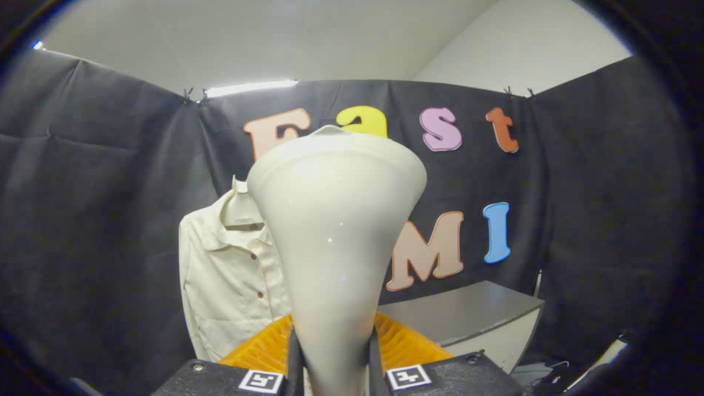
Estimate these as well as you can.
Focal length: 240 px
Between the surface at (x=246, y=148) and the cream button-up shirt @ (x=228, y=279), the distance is 24.8 inches.
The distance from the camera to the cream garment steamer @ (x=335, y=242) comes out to 3.7 inches.
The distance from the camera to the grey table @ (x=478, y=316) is 18.4 inches.
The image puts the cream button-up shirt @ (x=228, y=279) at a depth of 17.0 inches.
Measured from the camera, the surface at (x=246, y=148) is 34.0 inches away.
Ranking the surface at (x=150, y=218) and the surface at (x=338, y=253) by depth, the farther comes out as the surface at (x=150, y=218).
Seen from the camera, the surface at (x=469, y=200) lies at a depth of 35.0 inches.
